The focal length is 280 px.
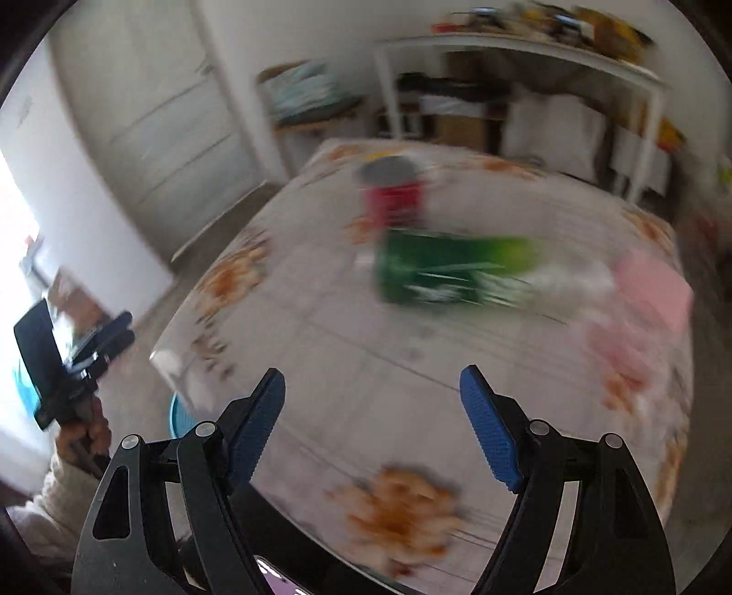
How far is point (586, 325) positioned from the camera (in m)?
0.22

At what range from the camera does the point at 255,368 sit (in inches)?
10.31

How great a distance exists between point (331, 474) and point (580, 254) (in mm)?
354

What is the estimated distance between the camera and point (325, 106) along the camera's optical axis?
3.975 feet

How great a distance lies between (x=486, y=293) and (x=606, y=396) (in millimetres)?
151

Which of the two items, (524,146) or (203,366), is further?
(524,146)

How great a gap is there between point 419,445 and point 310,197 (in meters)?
0.40

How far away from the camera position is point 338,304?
0.958 feet

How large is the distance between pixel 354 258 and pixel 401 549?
0.974 feet

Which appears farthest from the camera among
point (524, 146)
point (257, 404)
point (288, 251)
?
point (524, 146)

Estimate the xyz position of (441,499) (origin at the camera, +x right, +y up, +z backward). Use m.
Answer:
(0.051, -0.141, -0.167)

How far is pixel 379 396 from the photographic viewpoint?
22.5 cm

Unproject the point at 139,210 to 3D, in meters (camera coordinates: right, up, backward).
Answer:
(-1.269, 0.520, -1.105)

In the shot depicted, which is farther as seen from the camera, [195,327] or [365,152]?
[365,152]

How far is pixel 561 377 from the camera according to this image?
201 mm

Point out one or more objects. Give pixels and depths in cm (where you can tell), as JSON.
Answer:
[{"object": "bag", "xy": [439, 270], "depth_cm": 22.1}, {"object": "soft wrapper", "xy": [641, 302]}, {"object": "table", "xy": [366, 366], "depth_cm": 24.4}, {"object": "can", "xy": [394, 192]}]

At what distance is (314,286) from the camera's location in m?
0.31

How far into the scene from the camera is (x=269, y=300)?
12.27 inches
